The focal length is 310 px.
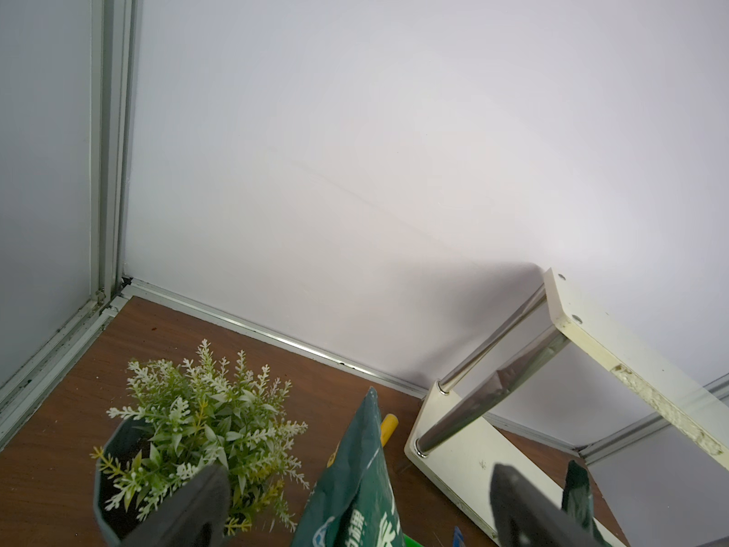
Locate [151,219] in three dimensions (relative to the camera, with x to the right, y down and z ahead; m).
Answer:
(-0.312, -0.073, 0.441)

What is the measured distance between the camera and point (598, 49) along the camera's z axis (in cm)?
34.7

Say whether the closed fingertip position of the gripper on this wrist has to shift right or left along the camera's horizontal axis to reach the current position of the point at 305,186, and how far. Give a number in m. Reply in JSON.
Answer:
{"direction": "left", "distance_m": 0.077}

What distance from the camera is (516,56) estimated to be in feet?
1.142

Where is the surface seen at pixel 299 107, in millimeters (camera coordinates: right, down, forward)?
(-78, -182, 370)

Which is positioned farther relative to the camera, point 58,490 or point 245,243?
point 245,243

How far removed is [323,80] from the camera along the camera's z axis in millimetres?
356

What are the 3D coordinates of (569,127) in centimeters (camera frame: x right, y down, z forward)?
(24.6, -16.3, 38.7)

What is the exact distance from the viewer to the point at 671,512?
0.630 meters

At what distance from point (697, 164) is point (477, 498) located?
51.6 centimetres

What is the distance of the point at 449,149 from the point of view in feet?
1.303

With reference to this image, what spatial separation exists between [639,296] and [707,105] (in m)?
0.270

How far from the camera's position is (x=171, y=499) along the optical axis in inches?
2.70

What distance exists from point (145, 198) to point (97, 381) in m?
0.234

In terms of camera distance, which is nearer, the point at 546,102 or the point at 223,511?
the point at 223,511

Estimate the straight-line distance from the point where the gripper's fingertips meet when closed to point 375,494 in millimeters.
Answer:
97

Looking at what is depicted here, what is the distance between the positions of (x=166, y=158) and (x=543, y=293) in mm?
548

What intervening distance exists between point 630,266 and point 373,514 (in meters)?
0.545

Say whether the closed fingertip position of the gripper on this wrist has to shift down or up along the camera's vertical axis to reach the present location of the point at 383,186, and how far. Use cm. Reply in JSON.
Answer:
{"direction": "up", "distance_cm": 16.4}

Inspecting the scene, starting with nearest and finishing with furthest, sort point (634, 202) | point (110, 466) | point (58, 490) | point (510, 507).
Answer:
point (510, 507) → point (110, 466) → point (58, 490) → point (634, 202)

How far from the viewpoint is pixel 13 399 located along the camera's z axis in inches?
13.00

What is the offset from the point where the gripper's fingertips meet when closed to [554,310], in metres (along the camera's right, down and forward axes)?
(0.212, -0.016, 0.251)

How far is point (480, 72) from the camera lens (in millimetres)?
355

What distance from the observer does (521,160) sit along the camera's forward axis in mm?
406

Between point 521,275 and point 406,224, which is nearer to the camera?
point 406,224

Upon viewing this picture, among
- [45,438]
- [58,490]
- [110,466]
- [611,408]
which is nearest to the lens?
[110,466]

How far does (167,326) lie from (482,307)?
51.6cm
